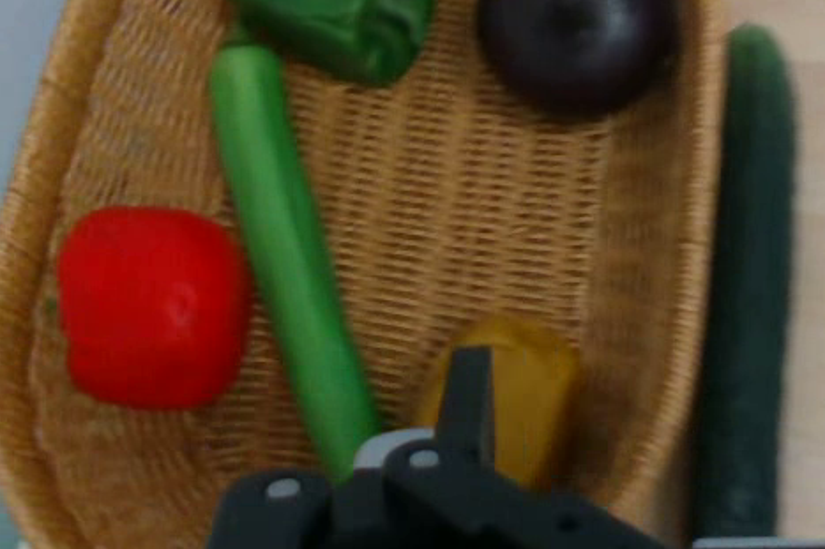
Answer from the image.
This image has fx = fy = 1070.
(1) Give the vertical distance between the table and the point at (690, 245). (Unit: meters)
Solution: 0.076
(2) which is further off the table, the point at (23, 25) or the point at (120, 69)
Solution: point at (120, 69)
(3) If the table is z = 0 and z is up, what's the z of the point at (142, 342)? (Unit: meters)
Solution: 0.069
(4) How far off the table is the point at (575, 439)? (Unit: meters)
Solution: 0.028
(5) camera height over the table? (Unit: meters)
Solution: 0.424
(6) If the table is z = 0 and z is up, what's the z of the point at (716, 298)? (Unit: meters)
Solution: 0.033
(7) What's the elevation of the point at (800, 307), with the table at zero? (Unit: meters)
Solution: 0.000
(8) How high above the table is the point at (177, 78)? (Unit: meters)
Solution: 0.028
